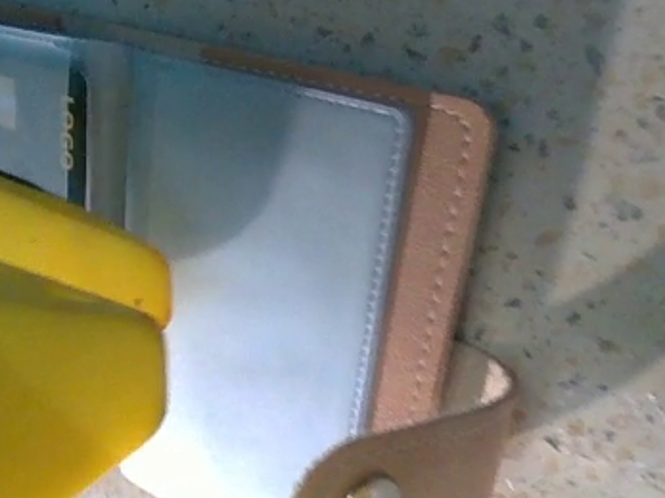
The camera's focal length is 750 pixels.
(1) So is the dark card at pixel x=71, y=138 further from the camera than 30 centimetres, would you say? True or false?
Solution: false
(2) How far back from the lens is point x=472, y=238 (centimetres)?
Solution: roughly 11.9 centimetres
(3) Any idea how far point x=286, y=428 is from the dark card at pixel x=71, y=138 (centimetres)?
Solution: roughly 7.3 centimetres
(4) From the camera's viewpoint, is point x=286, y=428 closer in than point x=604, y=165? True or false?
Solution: false
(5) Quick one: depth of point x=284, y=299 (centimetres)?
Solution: roughly 13.5 centimetres
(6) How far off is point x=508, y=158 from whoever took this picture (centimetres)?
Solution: roughly 12.0 centimetres
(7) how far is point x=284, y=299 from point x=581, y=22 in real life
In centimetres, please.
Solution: roughly 6.6 centimetres
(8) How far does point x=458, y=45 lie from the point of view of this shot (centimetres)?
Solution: roughly 12.1 centimetres
